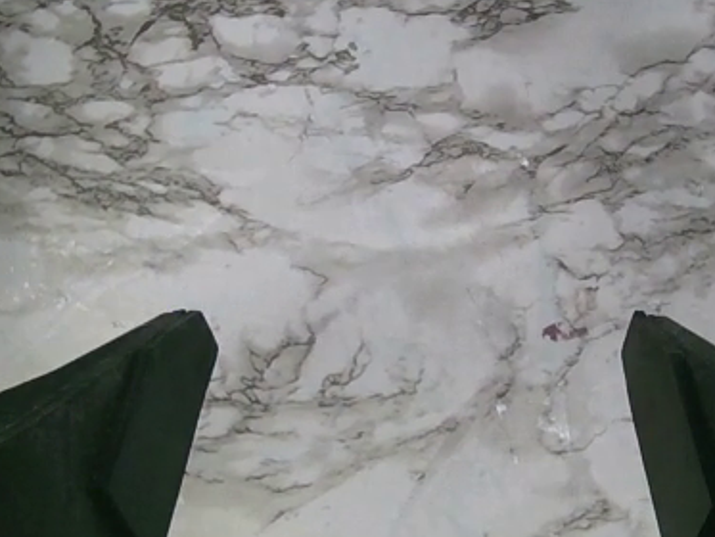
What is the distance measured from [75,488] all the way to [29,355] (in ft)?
0.842

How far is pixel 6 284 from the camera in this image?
0.338m

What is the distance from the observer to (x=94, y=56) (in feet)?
1.126

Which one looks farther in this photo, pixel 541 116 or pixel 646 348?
pixel 541 116

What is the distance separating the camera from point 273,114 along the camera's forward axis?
0.356 meters

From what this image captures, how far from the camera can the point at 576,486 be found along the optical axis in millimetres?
381

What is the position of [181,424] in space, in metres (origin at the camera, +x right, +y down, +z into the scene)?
(-0.031, 0.028, 0.142)

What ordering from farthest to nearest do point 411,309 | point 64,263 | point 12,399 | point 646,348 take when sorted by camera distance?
1. point 411,309
2. point 64,263
3. point 646,348
4. point 12,399

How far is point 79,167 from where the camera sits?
1.124 feet

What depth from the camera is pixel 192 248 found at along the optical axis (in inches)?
13.80

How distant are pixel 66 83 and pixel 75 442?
10.79 inches

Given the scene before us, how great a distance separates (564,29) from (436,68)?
7.5cm

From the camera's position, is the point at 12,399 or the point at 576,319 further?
the point at 576,319

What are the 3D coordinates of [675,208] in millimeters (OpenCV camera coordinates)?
(173, -33, 391)

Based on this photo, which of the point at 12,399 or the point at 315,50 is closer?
the point at 12,399

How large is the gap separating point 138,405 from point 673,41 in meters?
0.369

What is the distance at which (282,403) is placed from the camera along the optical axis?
1.172ft

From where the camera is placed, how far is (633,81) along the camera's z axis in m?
0.386

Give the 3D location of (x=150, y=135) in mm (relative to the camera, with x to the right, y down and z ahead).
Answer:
(-92, -60, 347)

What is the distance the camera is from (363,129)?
14.28 inches

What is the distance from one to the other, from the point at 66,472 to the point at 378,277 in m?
0.267

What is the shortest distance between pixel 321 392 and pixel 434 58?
171 millimetres

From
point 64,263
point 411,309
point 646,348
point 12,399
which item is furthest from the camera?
point 411,309
